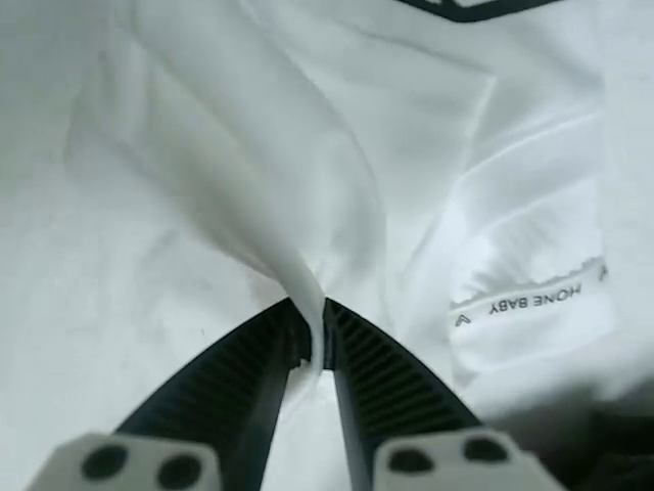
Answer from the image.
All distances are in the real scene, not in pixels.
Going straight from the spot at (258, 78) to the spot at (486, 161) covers 7.6cm.
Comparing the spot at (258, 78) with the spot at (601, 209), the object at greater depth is the spot at (601, 209).
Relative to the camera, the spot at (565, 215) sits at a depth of 16.0cm.
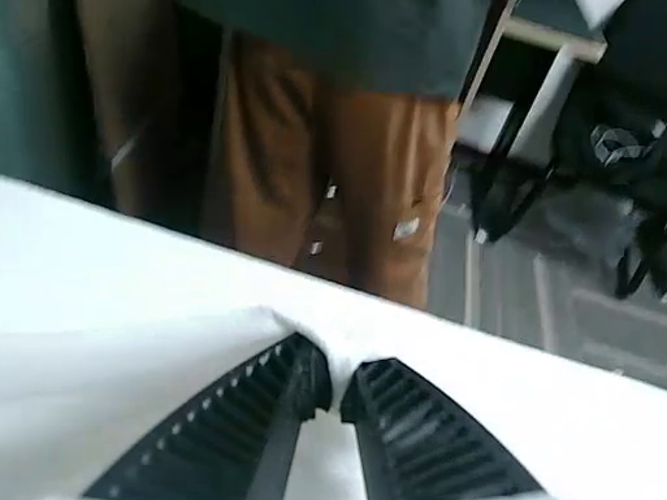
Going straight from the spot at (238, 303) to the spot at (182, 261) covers 7.0cm.
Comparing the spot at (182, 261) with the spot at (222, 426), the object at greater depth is the spot at (182, 261).
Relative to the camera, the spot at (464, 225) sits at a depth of 176.6cm.
